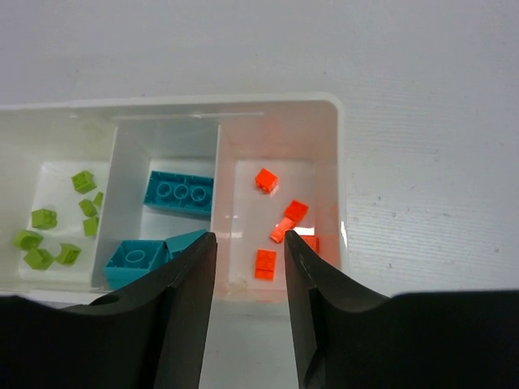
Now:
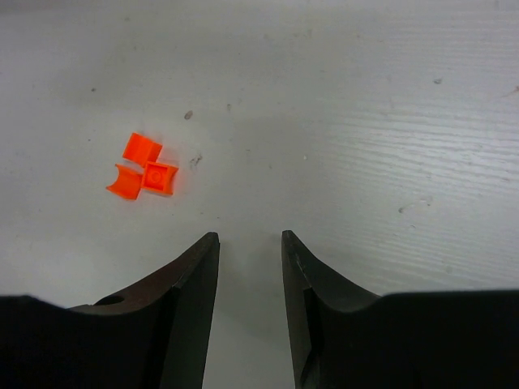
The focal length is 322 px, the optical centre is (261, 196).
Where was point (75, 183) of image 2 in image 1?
out of view
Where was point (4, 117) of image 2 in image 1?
out of view
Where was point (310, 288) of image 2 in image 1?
on the gripper
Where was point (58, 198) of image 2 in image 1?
out of view
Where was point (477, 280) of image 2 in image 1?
out of view
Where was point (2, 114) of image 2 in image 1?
out of view
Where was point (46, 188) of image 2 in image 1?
out of view
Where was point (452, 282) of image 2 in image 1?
out of view
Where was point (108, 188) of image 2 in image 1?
out of view
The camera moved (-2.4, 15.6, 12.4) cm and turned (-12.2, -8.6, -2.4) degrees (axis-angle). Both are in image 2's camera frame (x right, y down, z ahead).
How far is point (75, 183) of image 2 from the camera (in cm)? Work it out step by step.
Match in image 1: out of view, so can't triangulate
Estimated depth ≈ 20.0 cm
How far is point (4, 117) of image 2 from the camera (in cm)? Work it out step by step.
Match in image 1: out of view, so can't triangulate
Estimated depth ≈ 21.9 cm
